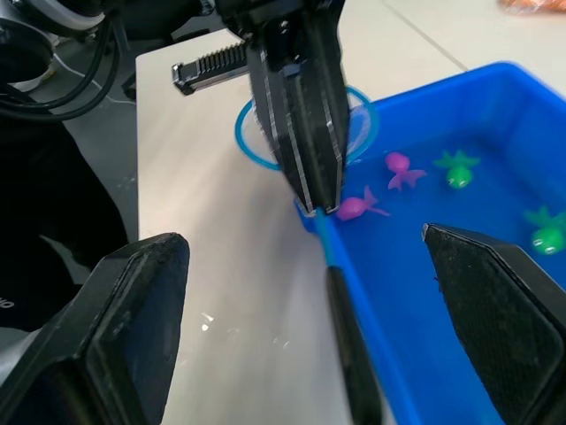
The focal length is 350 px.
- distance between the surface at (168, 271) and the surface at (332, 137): 0.076m
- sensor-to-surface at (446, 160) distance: 0.295m
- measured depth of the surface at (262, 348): 0.256m
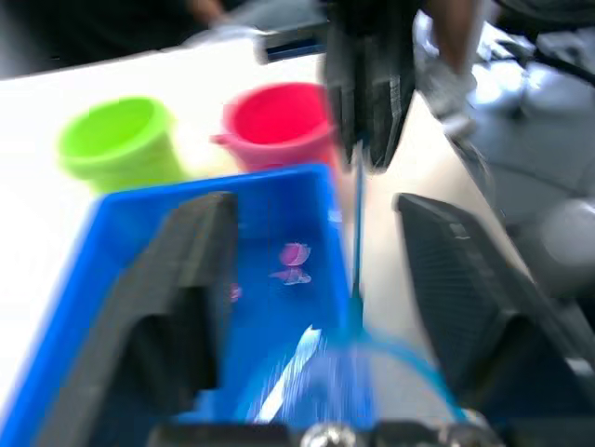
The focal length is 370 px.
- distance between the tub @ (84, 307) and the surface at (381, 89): 0.249m
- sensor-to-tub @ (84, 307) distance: 0.257m
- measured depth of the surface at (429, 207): 0.082m
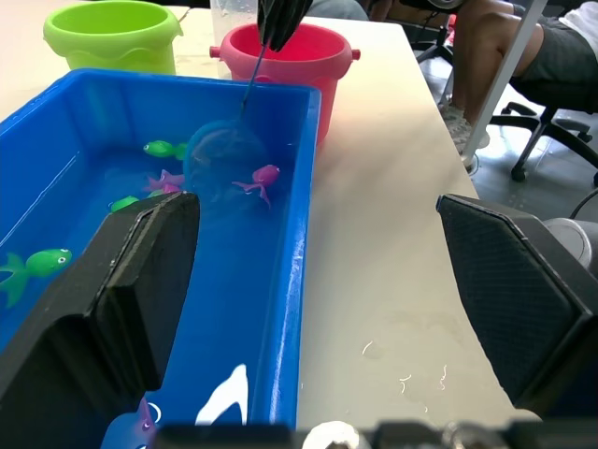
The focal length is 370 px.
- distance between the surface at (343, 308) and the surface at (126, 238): 0.191m
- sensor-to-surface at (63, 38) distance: 0.302m
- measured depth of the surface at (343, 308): 0.238m
